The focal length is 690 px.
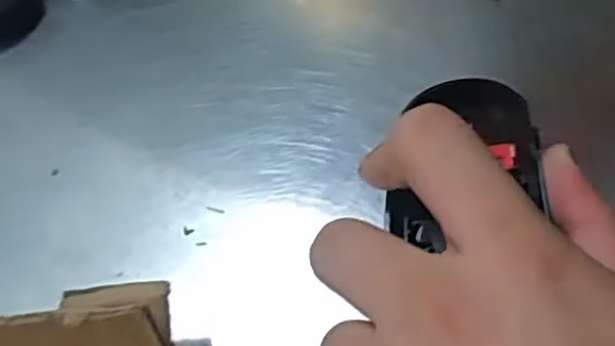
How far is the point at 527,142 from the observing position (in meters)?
0.23

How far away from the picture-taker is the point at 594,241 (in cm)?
18.5

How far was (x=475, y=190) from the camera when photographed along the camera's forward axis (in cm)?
17.0

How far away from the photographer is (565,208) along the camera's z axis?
193 mm

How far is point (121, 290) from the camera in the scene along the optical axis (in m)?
0.23

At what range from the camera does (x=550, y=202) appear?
195 millimetres

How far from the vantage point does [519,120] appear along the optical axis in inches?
8.98
